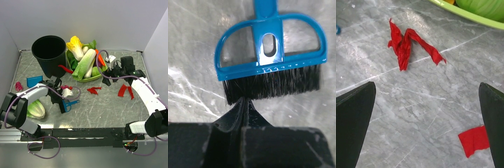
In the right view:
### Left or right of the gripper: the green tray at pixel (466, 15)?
Right

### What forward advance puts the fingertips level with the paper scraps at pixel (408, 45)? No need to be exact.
15 centimetres

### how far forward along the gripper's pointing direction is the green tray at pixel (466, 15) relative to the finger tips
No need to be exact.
14 centimetres

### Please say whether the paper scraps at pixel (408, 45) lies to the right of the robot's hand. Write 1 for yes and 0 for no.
0

